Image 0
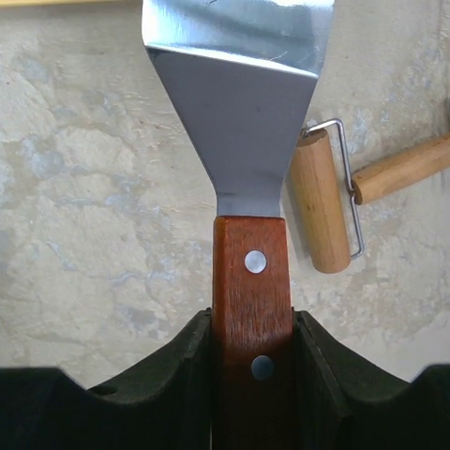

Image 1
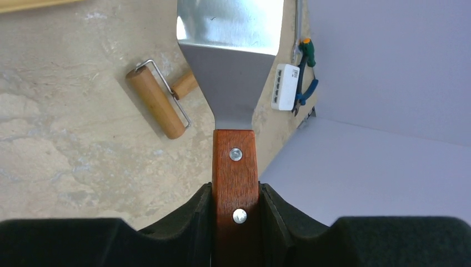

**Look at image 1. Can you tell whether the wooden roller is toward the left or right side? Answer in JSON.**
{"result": "left"}

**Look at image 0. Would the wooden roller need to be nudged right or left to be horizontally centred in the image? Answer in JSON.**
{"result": "left"}

